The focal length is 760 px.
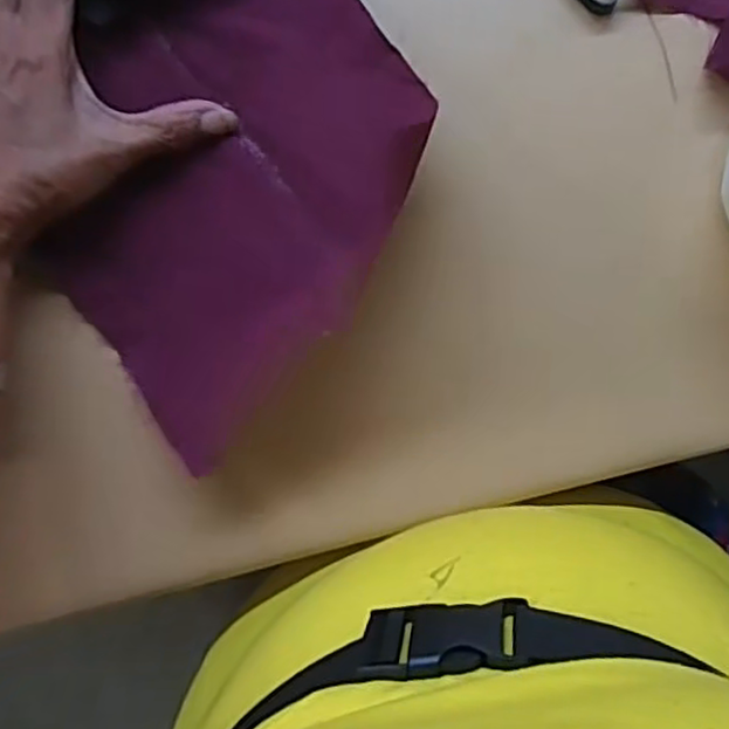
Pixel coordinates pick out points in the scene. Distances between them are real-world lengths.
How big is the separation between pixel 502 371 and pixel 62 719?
1.453 feet

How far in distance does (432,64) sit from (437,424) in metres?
0.162

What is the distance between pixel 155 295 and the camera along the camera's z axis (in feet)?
1.185

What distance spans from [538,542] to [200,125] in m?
0.225

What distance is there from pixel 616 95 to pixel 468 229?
0.318 feet

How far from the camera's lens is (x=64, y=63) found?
332mm

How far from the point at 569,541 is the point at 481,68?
21.2 centimetres

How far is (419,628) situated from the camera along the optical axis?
0.888 feet

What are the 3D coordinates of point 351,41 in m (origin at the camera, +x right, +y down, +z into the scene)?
(-0.001, -0.139, 0.328)

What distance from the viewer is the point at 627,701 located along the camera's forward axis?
20.2 centimetres

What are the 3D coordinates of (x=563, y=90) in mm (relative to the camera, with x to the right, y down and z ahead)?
(95, -129, 338)

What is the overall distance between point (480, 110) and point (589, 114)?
52 millimetres

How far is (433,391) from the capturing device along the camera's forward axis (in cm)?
34.8

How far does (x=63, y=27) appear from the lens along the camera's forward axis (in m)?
0.332

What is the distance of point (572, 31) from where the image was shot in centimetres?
33.7

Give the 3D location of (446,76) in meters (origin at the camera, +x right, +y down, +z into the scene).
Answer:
(0.040, -0.130, 0.337)

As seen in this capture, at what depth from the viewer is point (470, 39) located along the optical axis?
0.338m

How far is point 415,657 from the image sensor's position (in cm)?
25.8
